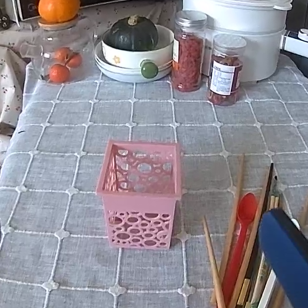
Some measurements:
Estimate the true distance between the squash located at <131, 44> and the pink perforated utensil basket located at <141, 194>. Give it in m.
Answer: 0.379 meters
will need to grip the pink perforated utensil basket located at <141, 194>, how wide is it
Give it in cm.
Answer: 7.4 centimeters
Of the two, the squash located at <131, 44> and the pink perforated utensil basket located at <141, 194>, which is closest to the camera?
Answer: the pink perforated utensil basket
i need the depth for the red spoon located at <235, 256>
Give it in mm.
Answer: 302 millimeters
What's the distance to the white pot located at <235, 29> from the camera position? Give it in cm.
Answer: 51.0 centimeters
